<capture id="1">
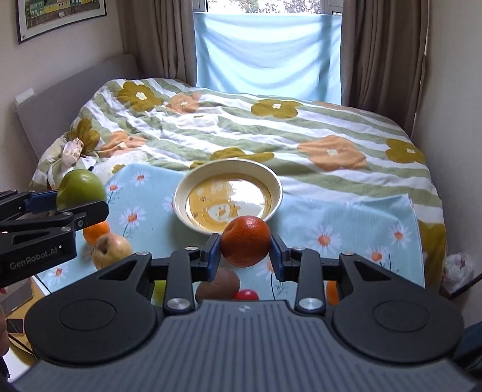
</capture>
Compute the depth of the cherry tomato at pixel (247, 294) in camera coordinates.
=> Estimated at 26.8 cm.
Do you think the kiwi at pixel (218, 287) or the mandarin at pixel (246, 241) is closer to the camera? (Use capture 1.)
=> I'd say the mandarin.
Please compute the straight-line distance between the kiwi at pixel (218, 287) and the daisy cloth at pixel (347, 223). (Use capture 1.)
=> Estimated: 25.2 cm.
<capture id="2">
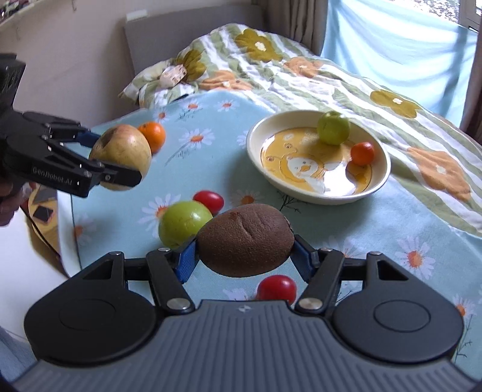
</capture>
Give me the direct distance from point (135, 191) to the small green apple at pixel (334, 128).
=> roughly 29.6 cm
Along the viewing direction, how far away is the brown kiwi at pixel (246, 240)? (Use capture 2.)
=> It's roughly 11.4 cm from the lens.
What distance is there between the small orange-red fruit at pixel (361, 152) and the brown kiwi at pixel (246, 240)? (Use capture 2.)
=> Best guess: 24.2 cm.
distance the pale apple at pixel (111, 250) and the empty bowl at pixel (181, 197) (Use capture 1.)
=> approx 17.1 cm
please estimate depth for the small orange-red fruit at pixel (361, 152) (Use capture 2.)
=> 27.7 cm, roughly.
